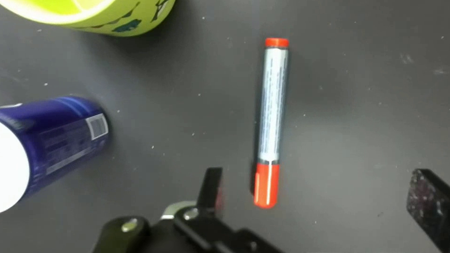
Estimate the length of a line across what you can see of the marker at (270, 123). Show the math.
Physical size ≈ 13.2 cm
Endpoints: (264, 208), (277, 38)
Size in the image = √((277 − 264)² + (208 − 38)²) = 170 px
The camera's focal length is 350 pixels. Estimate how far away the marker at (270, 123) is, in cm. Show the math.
Depth = focal length × physical size ÷ size in the image = 350 × 13.2 ÷ 170 = 27.2 cm
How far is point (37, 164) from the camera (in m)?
0.182
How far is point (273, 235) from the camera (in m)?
0.298
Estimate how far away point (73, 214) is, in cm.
29.2
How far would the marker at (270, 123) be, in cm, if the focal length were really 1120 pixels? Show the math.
Depth = focal length × physical size ÷ size in the image = 1120 × 13.2 ÷ 170 = 87.0 cm
